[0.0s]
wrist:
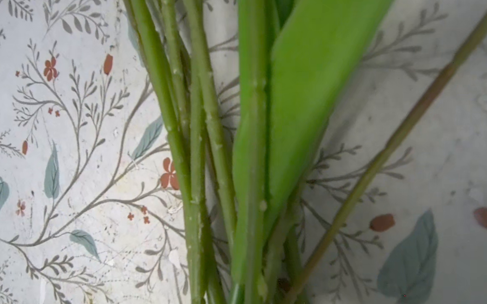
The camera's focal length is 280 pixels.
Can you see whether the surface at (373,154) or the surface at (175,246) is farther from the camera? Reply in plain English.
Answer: The surface at (175,246) is further away.
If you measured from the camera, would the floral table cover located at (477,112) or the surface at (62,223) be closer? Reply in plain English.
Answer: Pretty sure it's the floral table cover located at (477,112).
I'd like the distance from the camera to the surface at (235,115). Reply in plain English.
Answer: It's roughly 12.5 cm from the lens.
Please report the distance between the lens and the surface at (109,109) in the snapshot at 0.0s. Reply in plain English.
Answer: About 15.7 cm.
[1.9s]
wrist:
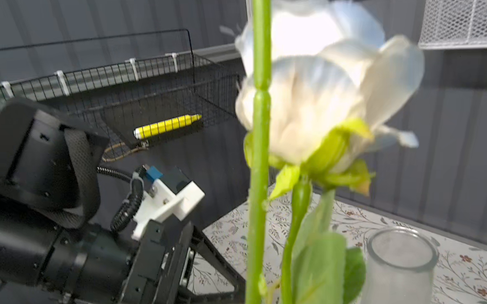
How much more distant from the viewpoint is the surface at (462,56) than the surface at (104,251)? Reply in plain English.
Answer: About 27.6 cm further away.
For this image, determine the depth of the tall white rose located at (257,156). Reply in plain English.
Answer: It's about 6.7 cm away.
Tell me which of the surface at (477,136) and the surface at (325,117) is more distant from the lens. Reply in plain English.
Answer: The more distant is the surface at (477,136).
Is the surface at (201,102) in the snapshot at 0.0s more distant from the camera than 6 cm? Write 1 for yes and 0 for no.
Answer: 1
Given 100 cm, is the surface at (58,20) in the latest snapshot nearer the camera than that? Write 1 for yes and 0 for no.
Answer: 1
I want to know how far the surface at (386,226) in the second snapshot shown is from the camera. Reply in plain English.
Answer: 61.6 cm from the camera.
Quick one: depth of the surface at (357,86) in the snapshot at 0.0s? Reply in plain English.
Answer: Looks like 10.5 cm.
